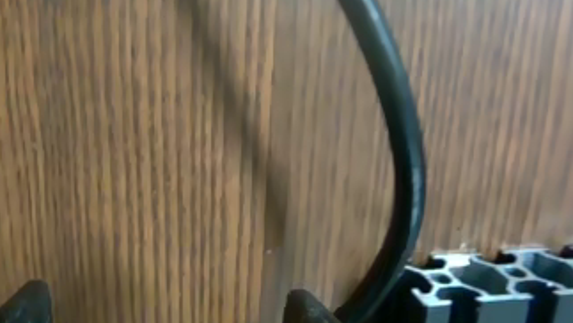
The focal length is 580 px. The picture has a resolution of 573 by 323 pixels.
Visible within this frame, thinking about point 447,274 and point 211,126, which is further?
point 447,274

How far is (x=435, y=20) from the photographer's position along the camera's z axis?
0.449 ft

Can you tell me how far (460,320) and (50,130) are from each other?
104 mm

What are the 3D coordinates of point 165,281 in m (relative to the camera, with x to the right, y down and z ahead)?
(-0.029, 0.029, 0.139)

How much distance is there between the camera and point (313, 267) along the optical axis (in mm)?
151

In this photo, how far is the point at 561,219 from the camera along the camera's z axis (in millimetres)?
169

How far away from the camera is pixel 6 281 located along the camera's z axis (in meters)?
0.126

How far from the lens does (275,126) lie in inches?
5.26

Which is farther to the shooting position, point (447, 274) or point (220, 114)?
point (447, 274)

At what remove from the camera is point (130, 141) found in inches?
4.87

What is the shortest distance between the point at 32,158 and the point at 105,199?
1.9 centimetres

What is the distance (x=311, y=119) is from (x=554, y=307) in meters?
0.072

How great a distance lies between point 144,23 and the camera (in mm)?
115

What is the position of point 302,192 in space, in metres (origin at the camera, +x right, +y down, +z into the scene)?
(0.003, 0.007, 0.142)

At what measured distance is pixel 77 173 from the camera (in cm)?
12.3

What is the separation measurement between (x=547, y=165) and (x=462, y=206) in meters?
0.024

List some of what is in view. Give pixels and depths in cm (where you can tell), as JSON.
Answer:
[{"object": "thicker black wire", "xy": [400, 151]}, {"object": "aluminium rail", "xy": [513, 318], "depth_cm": 14.8}]
